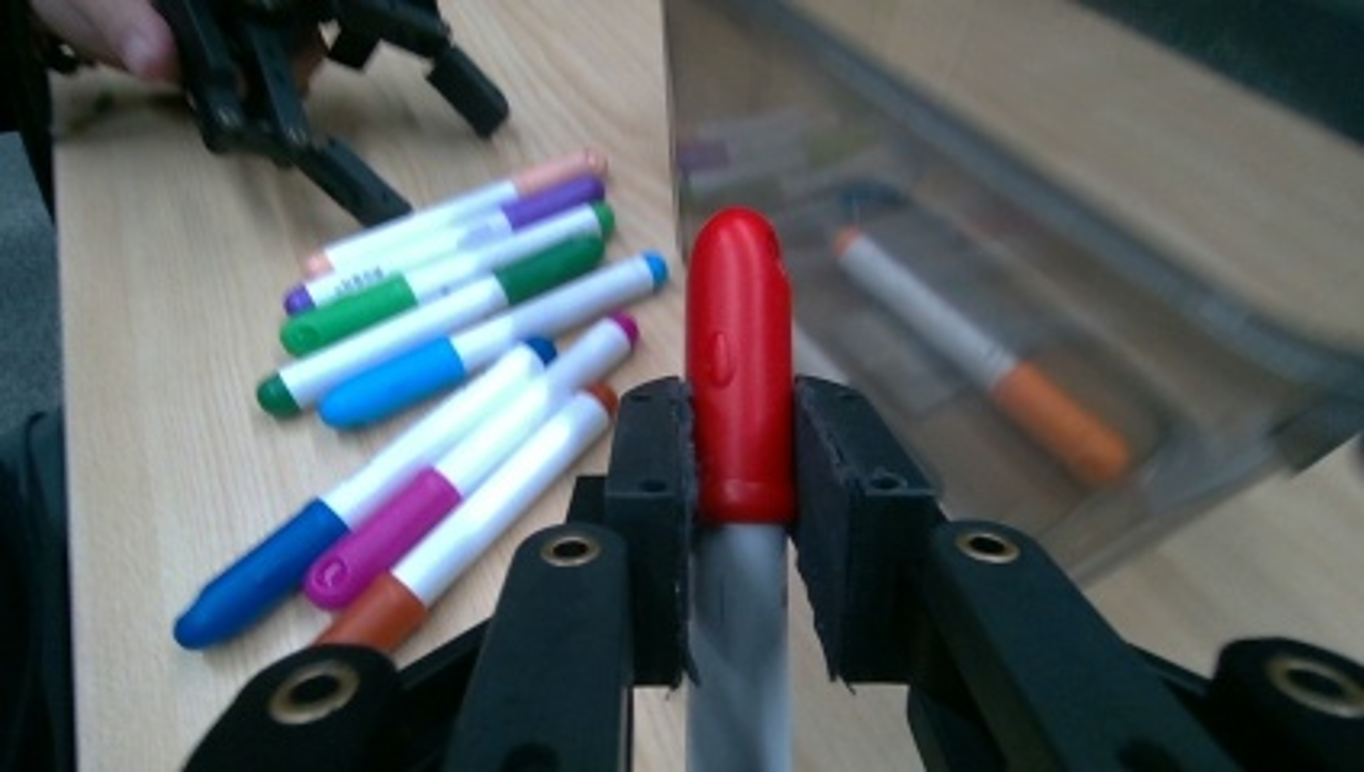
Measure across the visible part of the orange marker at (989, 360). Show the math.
Real size ≈ 8.5 cm
Endpoints: (845, 233), (1120, 475)
Apparent size = √((1120 − 845)² + (475 − 233)²) = 366 px
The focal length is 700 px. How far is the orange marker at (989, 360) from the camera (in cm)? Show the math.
Distance = focal length × real size ÷ apparent size = 700 × 8.5 ÷ 366 = 16.3 cm
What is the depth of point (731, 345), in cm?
11.2
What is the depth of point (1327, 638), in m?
0.205
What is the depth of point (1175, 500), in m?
0.148
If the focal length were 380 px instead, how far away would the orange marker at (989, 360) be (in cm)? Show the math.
Distance = focal length × real size ÷ apparent size = 380 × 8.5 ÷ 366 = 8.8 cm
